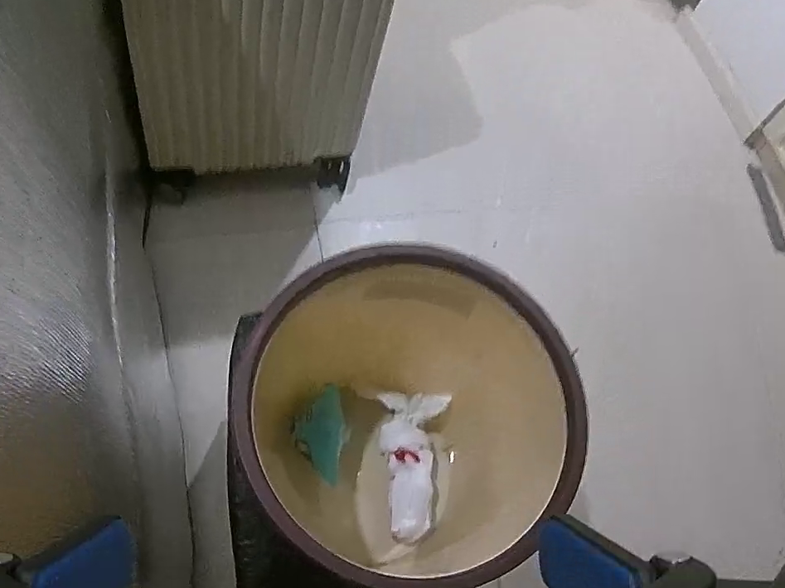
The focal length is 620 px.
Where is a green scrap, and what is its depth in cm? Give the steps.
Pixel: (325, 430)
Endpoints: (321, 391), (321, 479)
Size in pixels = 479 − 391 = 88 px
True size ≈ 8.7 cm
Distance = focal length × true size / size in pixels = 620 × 8.7 / 88 = 61.3 cm
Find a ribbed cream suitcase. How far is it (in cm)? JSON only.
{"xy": [253, 46], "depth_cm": 72.1}
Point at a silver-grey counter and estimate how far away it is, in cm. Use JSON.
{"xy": [4, 268], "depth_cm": 26.0}
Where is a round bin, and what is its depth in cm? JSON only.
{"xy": [410, 426], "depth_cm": 63.5}
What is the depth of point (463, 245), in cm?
105.4
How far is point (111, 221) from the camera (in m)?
0.579
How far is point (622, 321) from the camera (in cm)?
105.4
